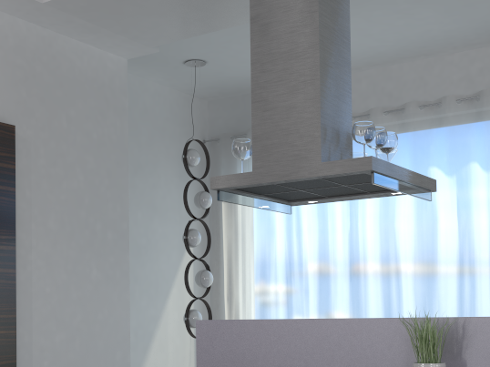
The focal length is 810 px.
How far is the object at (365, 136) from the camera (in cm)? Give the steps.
Edges: (364, 120), (364, 156)
Actual span ≈ 19.2 cm
Span in the image = 156 − 120 = 36 px
Distance = focal length × actual span / span in the image = 810 × 19.2 / 36 = 432.0 cm
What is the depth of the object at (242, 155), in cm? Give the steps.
Edges: (241, 137), (241, 172)
Actual span ≈ 19.6 cm
Span in the image = 172 − 137 = 35 px
Distance = focal length × actual span / span in the image = 810 × 19.6 / 35 = 453.6 cm
